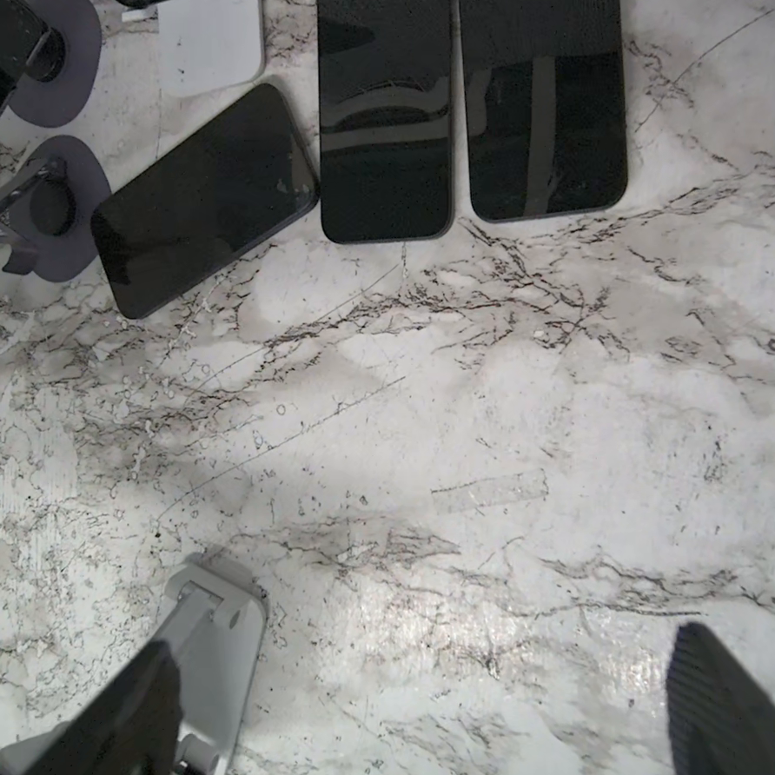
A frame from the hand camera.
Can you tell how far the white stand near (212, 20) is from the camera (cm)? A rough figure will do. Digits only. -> 33
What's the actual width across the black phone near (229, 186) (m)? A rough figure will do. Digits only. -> 0.07
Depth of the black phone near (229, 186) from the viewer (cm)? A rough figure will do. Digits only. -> 32
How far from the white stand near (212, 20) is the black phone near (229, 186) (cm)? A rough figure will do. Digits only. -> 9
